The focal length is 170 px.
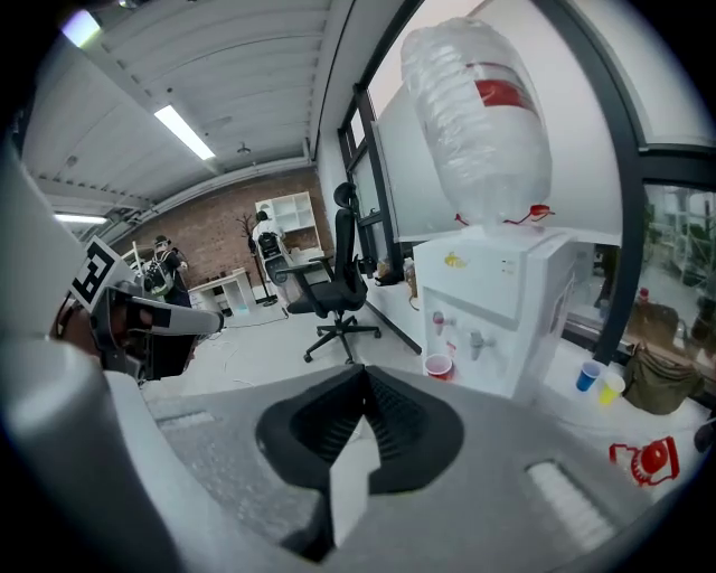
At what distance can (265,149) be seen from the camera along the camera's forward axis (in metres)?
2.33

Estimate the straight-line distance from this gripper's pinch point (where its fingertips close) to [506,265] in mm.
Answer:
240

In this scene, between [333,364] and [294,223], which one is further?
[294,223]

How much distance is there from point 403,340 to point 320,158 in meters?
3.00

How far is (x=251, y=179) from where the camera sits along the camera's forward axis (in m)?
2.64

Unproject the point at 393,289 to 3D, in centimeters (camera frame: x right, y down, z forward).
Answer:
(27.3, 5.0, 146.5)

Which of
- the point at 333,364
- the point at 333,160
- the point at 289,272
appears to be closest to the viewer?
the point at 289,272

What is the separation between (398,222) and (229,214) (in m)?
3.19

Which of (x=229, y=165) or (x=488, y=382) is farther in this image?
(x=229, y=165)

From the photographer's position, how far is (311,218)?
9.990 ft

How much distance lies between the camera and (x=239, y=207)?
8.843 feet

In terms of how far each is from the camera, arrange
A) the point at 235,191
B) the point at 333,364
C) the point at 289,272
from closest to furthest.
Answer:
the point at 289,272
the point at 333,364
the point at 235,191

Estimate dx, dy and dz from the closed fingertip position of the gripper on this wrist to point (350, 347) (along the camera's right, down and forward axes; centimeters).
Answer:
(-9.1, 50.1, 130.7)

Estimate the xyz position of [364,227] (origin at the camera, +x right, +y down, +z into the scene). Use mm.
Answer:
(32, -846, 2496)

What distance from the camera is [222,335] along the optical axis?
202.7 cm

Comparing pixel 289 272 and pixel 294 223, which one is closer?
pixel 289 272

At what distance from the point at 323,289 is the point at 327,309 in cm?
23.0

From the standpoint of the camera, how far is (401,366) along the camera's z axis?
1.10 metres

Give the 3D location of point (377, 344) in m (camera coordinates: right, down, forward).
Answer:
(0.132, 0.515, 1.389)

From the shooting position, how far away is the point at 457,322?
0.37m

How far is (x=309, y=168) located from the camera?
2896mm

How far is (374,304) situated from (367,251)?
1031 mm

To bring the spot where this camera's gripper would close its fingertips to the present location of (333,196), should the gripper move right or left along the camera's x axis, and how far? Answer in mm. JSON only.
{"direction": "left", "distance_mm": 168}

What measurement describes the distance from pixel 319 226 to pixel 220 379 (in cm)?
287.3

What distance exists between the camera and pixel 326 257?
1.58 metres

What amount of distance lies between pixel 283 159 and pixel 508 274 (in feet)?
12.77

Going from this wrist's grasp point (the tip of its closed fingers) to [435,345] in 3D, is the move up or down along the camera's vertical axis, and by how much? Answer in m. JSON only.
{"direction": "down", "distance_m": 0.126}
